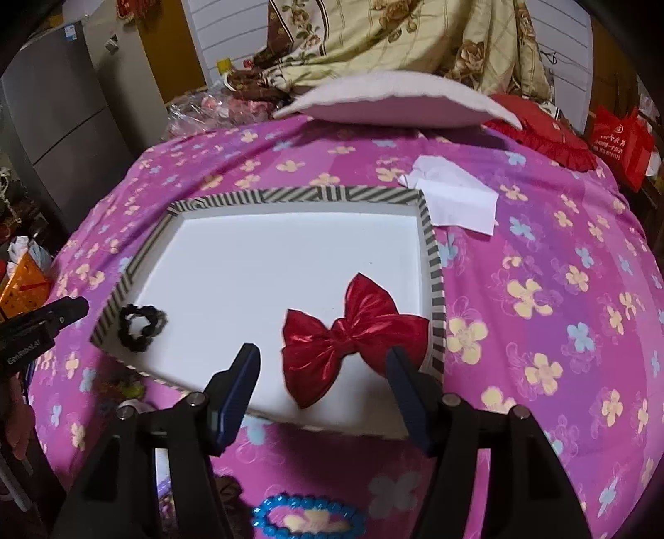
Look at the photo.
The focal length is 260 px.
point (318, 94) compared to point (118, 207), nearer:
Point (318, 94)
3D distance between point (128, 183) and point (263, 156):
449 mm
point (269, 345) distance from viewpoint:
199 mm
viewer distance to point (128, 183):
524 mm
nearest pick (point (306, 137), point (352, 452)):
Point (352, 452)
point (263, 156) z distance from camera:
422 mm
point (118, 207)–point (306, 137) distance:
487 mm
